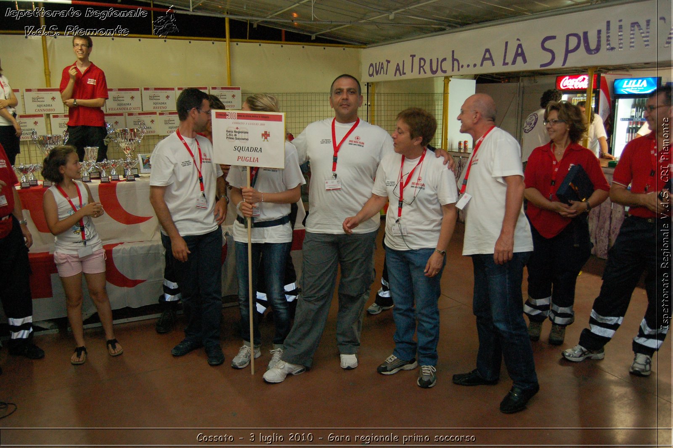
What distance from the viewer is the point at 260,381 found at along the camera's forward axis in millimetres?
3012

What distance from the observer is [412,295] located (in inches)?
119

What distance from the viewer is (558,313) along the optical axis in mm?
3475

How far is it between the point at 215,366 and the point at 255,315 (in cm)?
43

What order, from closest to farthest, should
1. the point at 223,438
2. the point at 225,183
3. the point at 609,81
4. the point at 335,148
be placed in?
the point at 223,438 < the point at 335,148 < the point at 225,183 < the point at 609,81

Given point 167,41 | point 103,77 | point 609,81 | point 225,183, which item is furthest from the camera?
point 609,81

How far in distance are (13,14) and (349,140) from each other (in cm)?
632

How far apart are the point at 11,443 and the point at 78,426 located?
0.29 metres

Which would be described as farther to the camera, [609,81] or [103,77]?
[609,81]

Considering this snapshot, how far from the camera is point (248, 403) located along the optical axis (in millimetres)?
2768

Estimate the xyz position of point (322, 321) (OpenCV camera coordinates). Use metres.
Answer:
(-0.09, 0.62, 3.09)

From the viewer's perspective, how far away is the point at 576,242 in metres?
3.32

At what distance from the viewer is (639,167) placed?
9.41 ft

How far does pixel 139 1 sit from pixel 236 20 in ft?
4.92

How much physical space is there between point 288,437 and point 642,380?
2.18 m

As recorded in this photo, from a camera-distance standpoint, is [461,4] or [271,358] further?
[461,4]

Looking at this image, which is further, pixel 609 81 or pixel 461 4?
pixel 609 81

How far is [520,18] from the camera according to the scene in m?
5.15

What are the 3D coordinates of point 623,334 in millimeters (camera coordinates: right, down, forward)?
(2129, 818, 3625)

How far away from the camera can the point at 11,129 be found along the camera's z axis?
4.65 meters

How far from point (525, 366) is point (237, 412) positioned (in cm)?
158

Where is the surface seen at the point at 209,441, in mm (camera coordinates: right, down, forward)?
(-637, 1086, 2451)

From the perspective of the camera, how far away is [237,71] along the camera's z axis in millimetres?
7633
